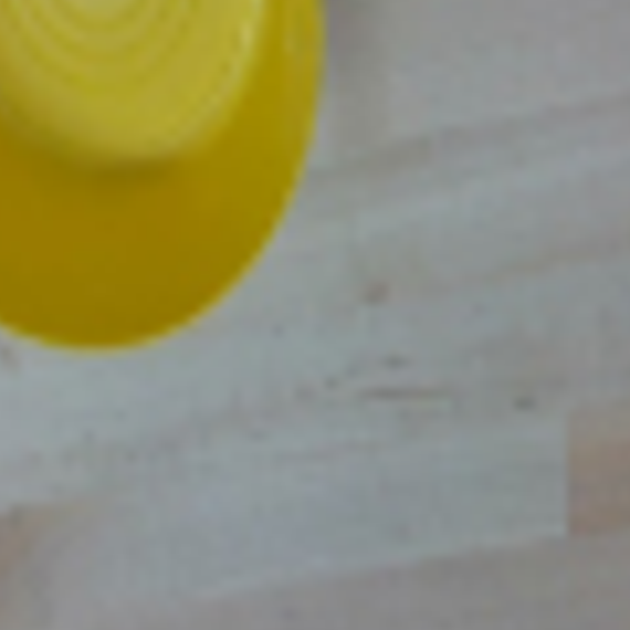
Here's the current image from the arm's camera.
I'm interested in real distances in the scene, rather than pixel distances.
Tell me how far it is between pixel (477, 141) and pixel (414, 110). No need to be exact.
about 0.02 m
Tell me how far it is between pixel (435, 288) and pixel (498, 173). No need to be exact.
about 0.03 m
Tell me how far it is between pixel (57, 582) and pixel (236, 257). No need to be exact.
about 0.13 m
